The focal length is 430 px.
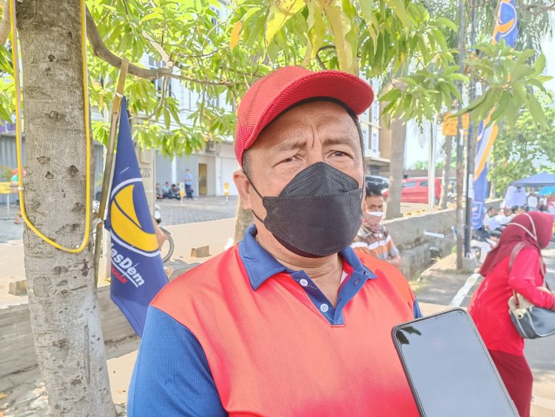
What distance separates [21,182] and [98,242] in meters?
0.54

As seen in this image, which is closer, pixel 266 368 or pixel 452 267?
pixel 266 368

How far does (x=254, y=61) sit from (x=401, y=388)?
3411mm

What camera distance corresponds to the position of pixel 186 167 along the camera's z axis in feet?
85.2

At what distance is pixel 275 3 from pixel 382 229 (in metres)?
3.15

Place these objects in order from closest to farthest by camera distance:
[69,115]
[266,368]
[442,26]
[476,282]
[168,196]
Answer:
[266,368] → [69,115] → [442,26] → [476,282] → [168,196]

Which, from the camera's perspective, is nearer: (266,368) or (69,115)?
(266,368)

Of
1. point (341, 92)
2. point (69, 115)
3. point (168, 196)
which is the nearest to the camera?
point (341, 92)

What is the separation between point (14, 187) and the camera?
38.1 feet

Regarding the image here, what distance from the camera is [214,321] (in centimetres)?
109

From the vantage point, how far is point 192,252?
6.50 m

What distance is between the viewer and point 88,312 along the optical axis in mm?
1966

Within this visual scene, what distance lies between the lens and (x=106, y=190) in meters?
2.33

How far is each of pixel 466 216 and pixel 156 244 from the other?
27.9 ft

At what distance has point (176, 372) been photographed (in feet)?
3.33

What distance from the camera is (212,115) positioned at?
5.03m

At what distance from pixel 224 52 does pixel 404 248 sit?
21.7 ft

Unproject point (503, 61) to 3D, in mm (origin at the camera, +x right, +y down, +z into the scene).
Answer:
(1146, -743, 2166)

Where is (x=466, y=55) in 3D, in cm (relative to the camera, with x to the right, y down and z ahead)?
(178, -144, 402)

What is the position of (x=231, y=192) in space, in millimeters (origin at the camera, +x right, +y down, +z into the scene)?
(-3349, -1179, 30953)

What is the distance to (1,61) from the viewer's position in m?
2.31

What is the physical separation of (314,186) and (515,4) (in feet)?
33.7

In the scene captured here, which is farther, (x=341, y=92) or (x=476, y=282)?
(x=476, y=282)
